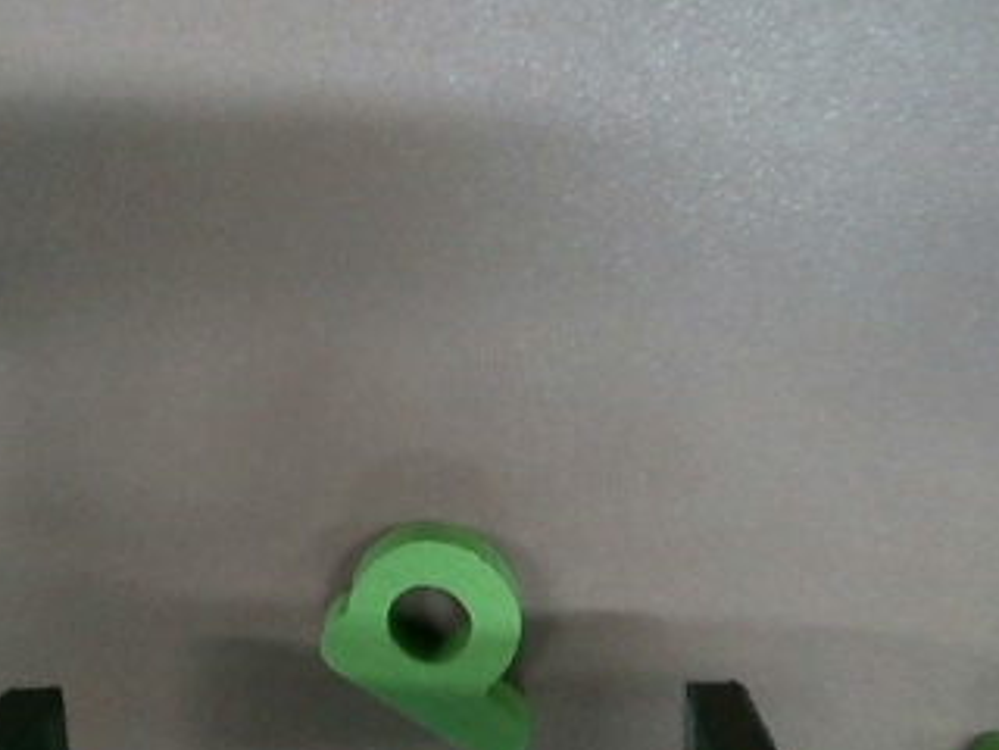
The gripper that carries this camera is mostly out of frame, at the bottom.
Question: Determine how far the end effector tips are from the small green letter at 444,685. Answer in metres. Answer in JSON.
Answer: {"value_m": 0.010}

